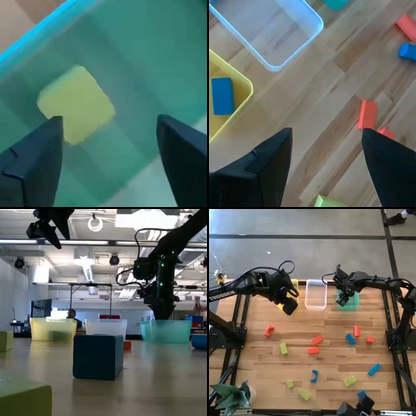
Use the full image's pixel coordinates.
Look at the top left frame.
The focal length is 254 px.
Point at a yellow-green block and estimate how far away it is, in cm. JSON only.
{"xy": [77, 104], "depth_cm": 12.7}
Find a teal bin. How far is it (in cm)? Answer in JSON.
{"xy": [202, 42], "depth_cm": 17.1}
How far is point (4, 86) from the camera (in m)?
0.152
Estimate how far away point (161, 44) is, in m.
0.167
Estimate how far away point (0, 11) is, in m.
0.147
